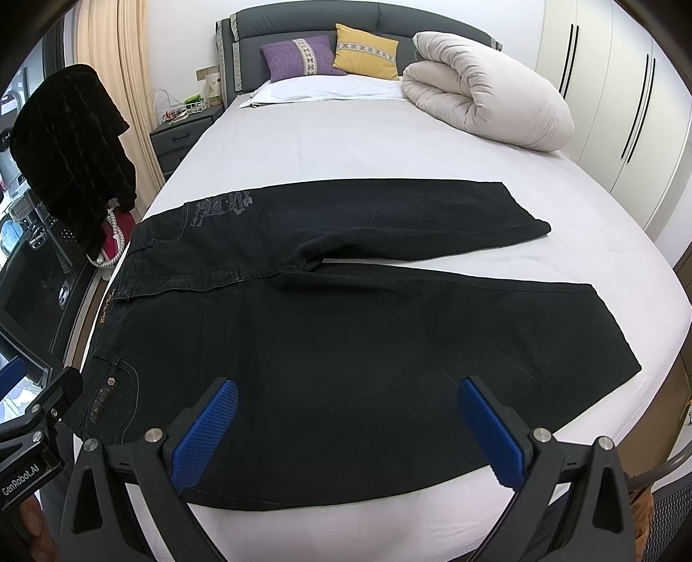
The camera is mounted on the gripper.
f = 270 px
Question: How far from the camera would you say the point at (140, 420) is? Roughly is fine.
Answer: roughly 0.20 m

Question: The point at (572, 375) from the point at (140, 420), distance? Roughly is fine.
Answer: roughly 0.50 m

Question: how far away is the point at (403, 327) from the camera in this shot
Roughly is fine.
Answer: roughly 0.28 m

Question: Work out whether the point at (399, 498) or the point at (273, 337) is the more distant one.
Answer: the point at (273, 337)

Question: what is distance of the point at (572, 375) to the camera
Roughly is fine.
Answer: roughly 0.22 m

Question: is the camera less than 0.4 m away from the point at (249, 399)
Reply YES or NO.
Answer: YES

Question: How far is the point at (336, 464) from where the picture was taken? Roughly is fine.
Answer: roughly 0.19 m

